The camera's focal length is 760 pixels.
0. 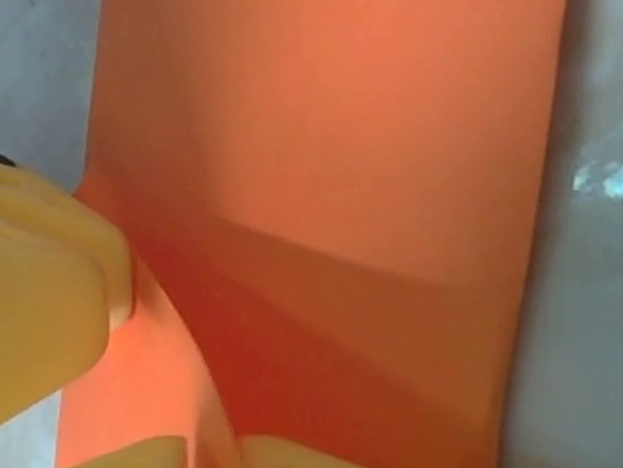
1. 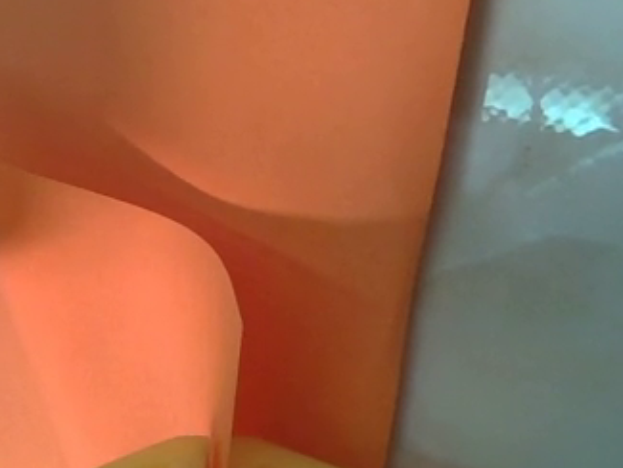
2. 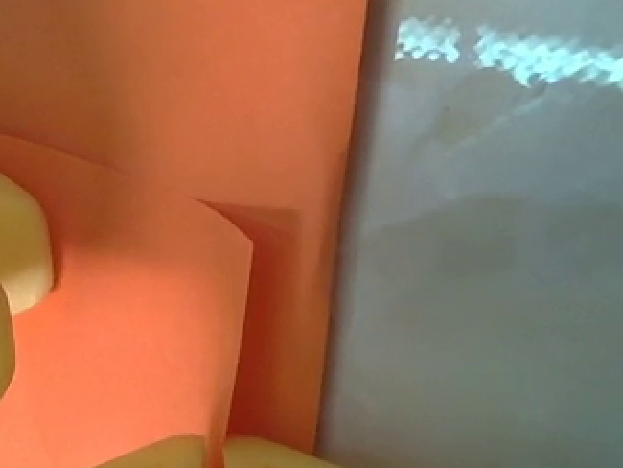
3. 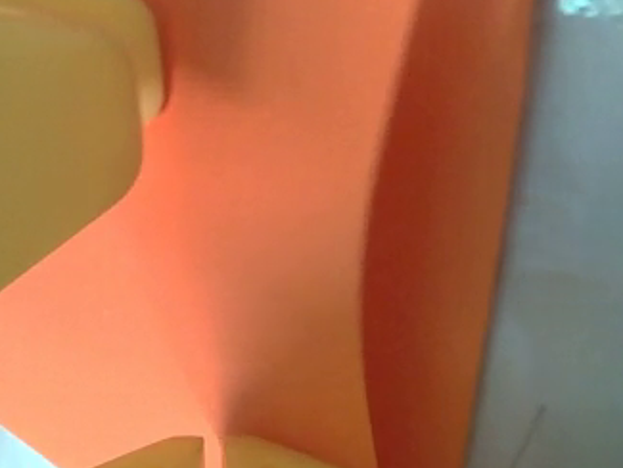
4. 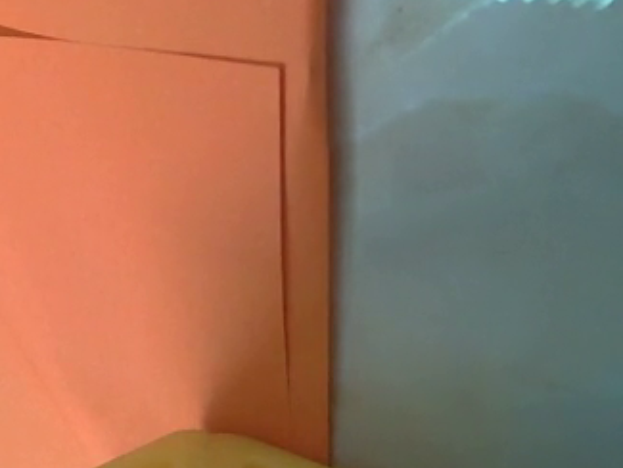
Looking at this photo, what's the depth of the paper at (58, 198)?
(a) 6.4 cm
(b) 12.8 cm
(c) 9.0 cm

c

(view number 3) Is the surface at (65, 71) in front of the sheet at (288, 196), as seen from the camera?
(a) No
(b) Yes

b

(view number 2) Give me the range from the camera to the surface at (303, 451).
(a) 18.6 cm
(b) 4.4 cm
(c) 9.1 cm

c

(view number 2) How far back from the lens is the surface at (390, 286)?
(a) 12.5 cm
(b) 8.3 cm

b

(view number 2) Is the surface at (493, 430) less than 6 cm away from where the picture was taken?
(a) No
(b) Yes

a

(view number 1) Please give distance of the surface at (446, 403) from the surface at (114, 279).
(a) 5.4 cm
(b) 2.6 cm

a

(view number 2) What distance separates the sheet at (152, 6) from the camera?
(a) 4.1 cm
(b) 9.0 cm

b

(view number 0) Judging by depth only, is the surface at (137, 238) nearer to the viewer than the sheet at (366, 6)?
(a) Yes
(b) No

b

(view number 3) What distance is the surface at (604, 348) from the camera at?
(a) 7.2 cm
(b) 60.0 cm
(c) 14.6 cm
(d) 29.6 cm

a

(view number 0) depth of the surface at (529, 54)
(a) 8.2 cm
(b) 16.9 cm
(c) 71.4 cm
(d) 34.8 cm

a

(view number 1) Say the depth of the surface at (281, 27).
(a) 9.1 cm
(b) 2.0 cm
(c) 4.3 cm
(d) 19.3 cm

a

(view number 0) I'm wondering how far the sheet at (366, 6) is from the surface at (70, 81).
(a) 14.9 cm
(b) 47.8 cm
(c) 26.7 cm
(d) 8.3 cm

d

